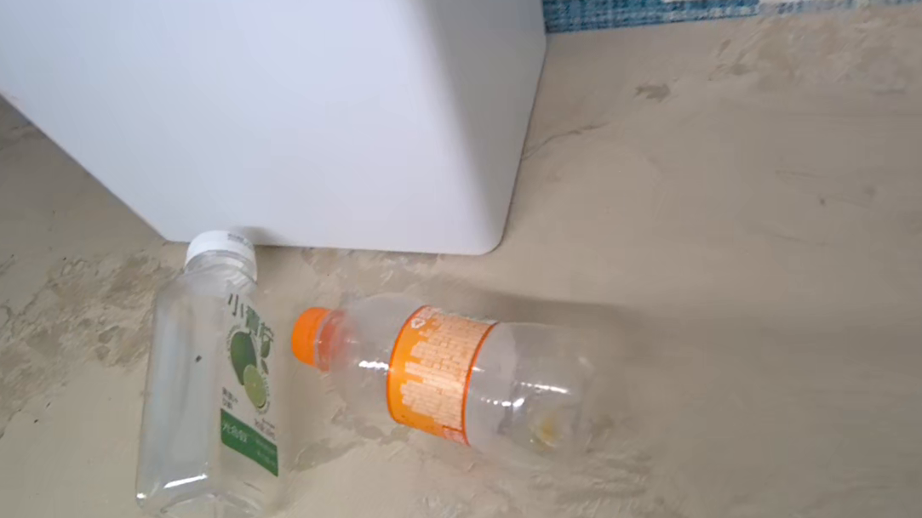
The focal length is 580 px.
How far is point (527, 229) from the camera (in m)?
0.36
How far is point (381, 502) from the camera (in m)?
0.29
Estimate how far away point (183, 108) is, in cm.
29.7
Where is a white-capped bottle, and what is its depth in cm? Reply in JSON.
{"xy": [208, 456], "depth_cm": 26.0}
